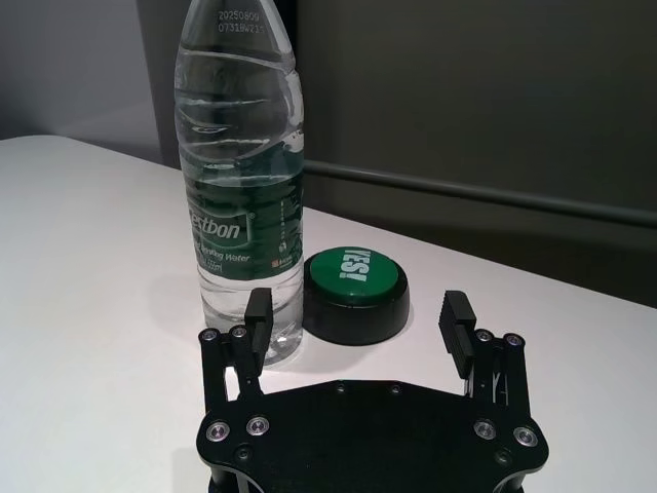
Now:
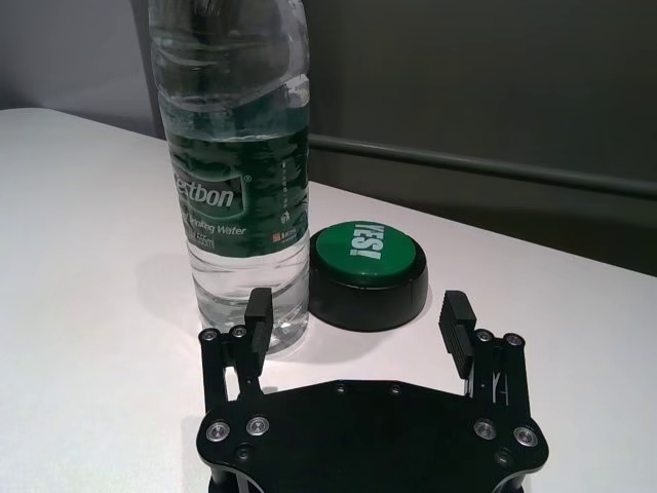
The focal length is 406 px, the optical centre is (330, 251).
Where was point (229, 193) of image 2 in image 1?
[236, 227]
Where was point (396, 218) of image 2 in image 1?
[381, 242]
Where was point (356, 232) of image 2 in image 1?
[345, 257]
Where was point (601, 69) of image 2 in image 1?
[576, 102]
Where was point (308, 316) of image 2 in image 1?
[302, 332]
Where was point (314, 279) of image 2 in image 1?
[308, 299]
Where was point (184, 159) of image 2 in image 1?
[198, 199]
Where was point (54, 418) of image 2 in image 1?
[80, 420]
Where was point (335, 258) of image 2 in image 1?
[326, 280]
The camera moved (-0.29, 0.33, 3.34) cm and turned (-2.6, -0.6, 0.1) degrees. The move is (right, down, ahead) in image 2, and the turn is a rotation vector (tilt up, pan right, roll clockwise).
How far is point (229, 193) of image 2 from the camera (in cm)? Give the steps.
Same point in image 1: (236, 227)
Lens distortion: small
With the camera's turn undone = (236, 227) rotated by (2.6, 0.6, -0.1) degrees = (240, 209)
Parallax in y = 209 − 193 = 16 px
Pixels from centre = 209 − 251 = -42 px
Depth = (focal length × move down − pixels from centre × move ahead) / parallax = (406 × 0.33 − (-42) × 3.34) / 16 = (133.98 − (-140.28)) / 16 = 274.26 / 16 = 17.1 cm
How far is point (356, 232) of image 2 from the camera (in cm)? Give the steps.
Same point in image 1: (345, 257)
Lens distortion: small
With the camera's turn undone = (345, 257) rotated by (2.6, 0.6, -0.1) degrees = (349, 239)
Parallax in x = 349 − 356 = -7 px, too small to triangulate
Depth ≈ 27.4 cm
